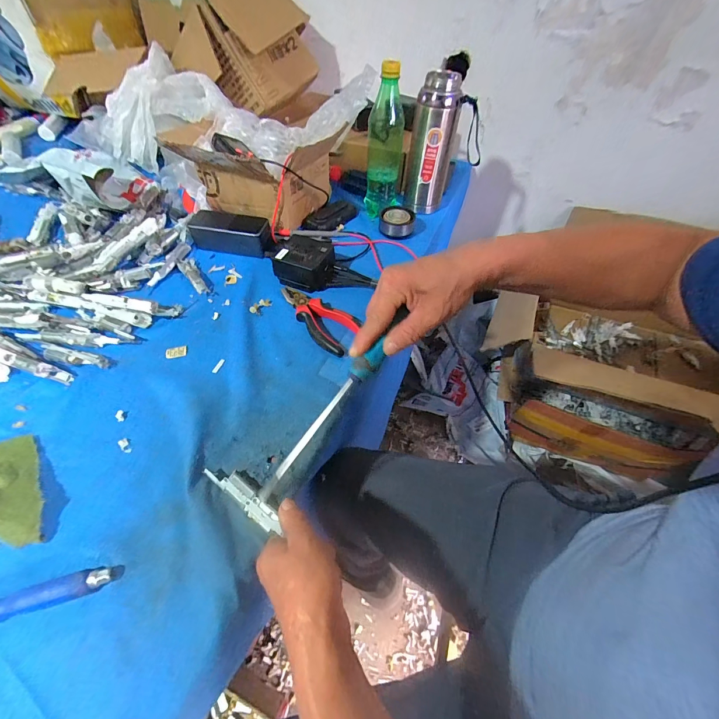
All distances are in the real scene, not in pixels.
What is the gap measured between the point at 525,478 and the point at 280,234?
1.830 ft

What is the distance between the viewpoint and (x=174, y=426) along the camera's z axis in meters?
0.393

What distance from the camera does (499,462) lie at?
92.0 centimetres

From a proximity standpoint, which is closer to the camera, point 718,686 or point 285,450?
point 718,686

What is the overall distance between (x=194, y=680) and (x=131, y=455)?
0.716ft

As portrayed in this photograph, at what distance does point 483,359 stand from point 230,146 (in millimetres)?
886

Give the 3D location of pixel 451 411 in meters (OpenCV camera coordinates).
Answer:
(0.295, 0.166, 1.084)

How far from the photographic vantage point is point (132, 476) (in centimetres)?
35.6

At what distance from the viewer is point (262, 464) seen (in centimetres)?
36.4

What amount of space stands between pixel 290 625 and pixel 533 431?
2.966 feet

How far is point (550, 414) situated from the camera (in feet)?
2.868

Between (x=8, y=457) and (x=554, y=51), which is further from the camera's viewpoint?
(x=554, y=51)

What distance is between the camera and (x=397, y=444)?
3.428 ft

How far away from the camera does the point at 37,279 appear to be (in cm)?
48.5

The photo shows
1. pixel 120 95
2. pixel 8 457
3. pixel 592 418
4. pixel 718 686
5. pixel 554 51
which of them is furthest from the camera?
pixel 592 418

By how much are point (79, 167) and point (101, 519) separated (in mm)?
553

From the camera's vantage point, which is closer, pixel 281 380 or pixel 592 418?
pixel 281 380

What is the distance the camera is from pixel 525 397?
2.961 ft

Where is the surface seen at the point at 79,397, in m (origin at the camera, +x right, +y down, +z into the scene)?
(-0.346, 0.046, 0.416)

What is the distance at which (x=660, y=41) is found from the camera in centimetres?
61.7

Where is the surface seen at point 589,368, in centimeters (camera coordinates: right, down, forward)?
(48.0, 1.9, 70.4)

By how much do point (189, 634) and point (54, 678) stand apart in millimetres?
98

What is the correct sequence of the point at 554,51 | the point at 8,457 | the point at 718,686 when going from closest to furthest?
1. the point at 718,686
2. the point at 8,457
3. the point at 554,51
